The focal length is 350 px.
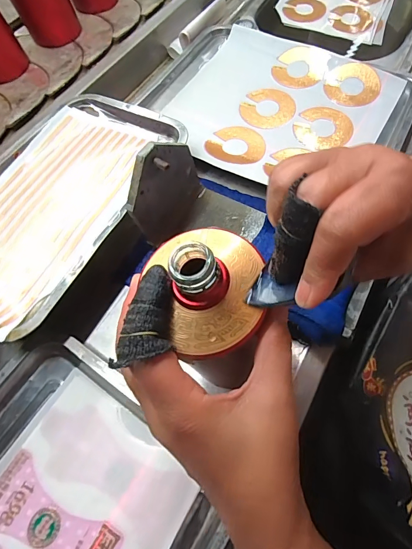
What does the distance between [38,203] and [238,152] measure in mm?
257

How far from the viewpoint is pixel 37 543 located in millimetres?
350

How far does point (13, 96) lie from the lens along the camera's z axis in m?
0.542

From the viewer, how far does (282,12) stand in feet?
1.960

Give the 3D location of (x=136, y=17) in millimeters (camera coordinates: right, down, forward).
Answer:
(-121, -469, 583)

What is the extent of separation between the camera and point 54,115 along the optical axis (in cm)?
47.9

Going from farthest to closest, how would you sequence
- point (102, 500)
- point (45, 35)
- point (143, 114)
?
point (45, 35)
point (143, 114)
point (102, 500)

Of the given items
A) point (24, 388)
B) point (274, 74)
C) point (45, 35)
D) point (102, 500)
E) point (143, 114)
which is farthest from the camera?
point (45, 35)

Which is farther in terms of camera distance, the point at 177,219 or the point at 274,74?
the point at 274,74

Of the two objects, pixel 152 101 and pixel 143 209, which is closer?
pixel 143 209

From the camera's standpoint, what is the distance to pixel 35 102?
0.521m

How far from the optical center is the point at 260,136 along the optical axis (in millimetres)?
477

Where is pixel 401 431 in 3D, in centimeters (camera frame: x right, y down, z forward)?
(16.6, 12.4, 29.3)

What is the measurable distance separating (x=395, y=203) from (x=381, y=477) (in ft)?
0.896

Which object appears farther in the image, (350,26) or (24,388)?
(350,26)

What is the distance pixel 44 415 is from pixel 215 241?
10.36 inches

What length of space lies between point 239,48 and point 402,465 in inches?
24.38

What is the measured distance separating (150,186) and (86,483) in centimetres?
27.4

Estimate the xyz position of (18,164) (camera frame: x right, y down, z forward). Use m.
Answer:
(-0.225, -0.144, 0.451)

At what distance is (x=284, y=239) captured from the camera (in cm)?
16.8

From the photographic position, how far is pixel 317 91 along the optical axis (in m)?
0.490

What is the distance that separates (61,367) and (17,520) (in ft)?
0.396

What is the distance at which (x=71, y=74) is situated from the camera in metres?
0.546
